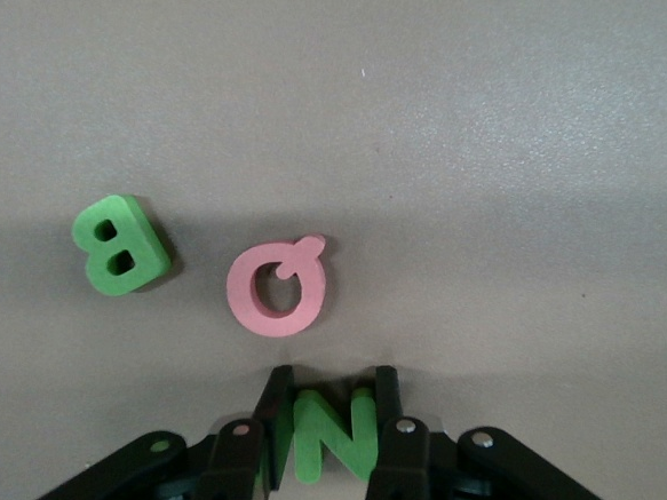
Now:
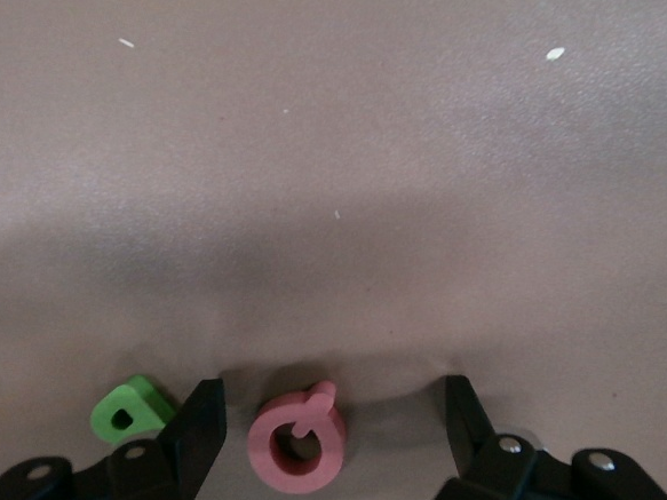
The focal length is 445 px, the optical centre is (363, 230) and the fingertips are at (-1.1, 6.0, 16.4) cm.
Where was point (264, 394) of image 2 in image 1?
[251, 240]
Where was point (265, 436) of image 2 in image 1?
[248, 272]
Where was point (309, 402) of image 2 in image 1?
[298, 244]
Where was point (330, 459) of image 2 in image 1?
[307, 305]
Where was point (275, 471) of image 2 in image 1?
[250, 310]
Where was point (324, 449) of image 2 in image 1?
[304, 294]
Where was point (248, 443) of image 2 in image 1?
[229, 277]
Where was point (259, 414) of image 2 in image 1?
[244, 251]
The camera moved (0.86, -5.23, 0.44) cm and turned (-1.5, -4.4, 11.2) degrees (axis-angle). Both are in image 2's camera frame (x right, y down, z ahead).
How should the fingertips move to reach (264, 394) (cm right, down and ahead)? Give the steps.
Same point in image 1: (251, 240)
Lens distortion: small
Corrected for the turn = (251, 240) rotated by (1.5, 4.4, -11.2) degrees = (289, 246)
Disparity in y = 246 − 394 = -148 px
Pixels from centre = 246 − 230 = 16 px
Depth = (focal length × move down − pixels from centre × move ahead) / disparity = (445 × (-5.23) − 16 × 0.44) / (-148) = (-2327.35 − 7.04) / (-148) = -2334.39 / (-148) = 15.8 cm
Right of the camera = (x − centre x) × depth / focal length = (264 − 363) × 15.8 / 445 = -3.5 cm
Down from the camera = (y − centre y) × depth / focal length = (394 − 230) × 15.8 / 445 = 5.8 cm
Offset = (right, down, depth) − fingertips = (-3.5, 5.8, 15.8) − (-1.1, 6.0, 16.4) = (-2.4, -0.2, -0.6) cm
If I closed now, would that point be between the fingertips? maybe
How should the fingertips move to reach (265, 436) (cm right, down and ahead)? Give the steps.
Same point in image 1: (248, 272)
Lens distortion: small
Corrected for the turn = (248, 272) rotated by (1.5, 4.4, -11.2) degrees = (293, 278)
Disparity in y = 278 − 436 = -158 px
Pixels from centre = 278 − 230 = 48 px
Depth = (focal length × move down − pixels from centre × move ahead) / disparity = (445 × (-5.23) − 48 × 0.44) / (-158) = (-2327.35 − 21.12) / (-158) = -2348.47 / (-158) = 14.9 cm
Right of the camera = (x − centre x) × depth / focal length = (265 − 363) × 14.9 / 445 = -3.3 cm
Down from the camera = (y − centre y) × depth / focal length = (436 − 230) × 14.9 / 445 = 6.9 cm
Offset = (right, down, depth) − fingertips = (-3.3, 6.9, 14.9) − (-1.1, 6.0, 16.4) = (-2.2, 0.9, -1.5) cm
If I closed now, would that point be between the fingertips? maybe
